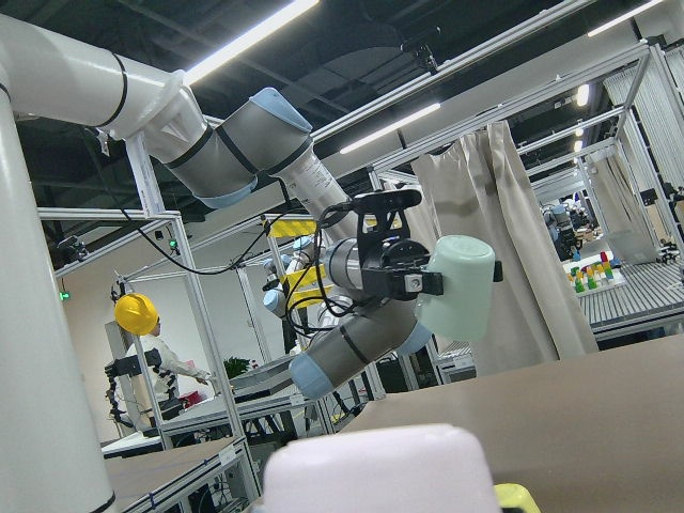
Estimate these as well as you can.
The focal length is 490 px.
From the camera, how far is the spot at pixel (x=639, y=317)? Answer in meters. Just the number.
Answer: 1.804
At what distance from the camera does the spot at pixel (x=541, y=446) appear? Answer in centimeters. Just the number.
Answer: 87.2
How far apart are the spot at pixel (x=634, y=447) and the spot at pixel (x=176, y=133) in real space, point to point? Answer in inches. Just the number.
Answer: 35.4
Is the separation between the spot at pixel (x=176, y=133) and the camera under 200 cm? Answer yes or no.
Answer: yes
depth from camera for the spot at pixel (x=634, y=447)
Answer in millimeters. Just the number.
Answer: 756
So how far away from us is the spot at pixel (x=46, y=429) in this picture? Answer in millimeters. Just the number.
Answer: 521
